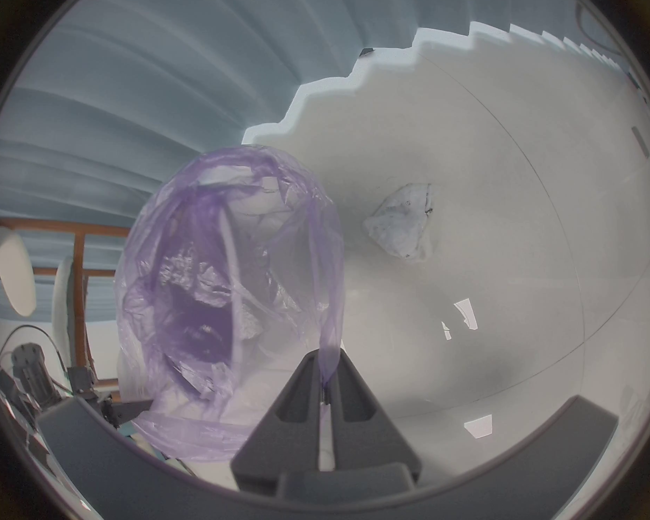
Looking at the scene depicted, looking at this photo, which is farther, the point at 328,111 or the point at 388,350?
the point at 328,111

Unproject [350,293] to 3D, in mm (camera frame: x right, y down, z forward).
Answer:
(46, 61, 322)

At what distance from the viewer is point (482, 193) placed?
0.757ft

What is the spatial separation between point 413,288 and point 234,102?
59.4 centimetres

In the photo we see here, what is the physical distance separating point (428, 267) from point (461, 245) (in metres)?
0.066

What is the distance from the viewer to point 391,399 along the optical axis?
0.270 meters

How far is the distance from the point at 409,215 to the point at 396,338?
0.660 ft

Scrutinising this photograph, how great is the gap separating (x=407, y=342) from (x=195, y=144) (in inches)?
25.15

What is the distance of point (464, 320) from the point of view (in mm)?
235

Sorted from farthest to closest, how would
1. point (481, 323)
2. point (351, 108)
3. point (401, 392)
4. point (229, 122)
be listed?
point (229, 122) > point (351, 108) > point (401, 392) > point (481, 323)

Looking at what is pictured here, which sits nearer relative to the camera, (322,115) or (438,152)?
(438,152)

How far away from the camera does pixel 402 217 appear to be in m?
0.240

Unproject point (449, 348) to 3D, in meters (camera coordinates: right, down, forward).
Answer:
(0.203, 0.145, 0.240)

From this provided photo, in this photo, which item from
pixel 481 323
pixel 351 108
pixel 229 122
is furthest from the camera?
pixel 229 122

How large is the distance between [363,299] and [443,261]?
148 mm

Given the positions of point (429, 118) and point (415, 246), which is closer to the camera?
point (415, 246)

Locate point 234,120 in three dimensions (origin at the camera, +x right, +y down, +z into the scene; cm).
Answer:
(-27.1, -41.5, 42.2)

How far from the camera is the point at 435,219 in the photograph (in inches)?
10.49

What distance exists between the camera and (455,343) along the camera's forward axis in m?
0.237

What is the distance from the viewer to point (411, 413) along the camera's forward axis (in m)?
0.251

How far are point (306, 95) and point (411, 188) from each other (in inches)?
17.51

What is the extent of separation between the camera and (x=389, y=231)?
0.789ft

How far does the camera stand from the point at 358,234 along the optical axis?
32.3cm
